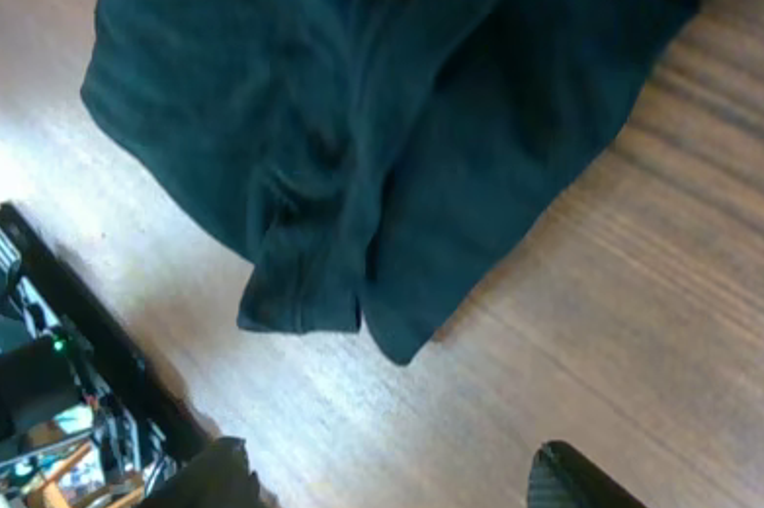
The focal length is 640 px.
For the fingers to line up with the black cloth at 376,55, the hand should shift 0.4cm to the left.
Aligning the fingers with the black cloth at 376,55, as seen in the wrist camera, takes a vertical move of 4.8cm up.
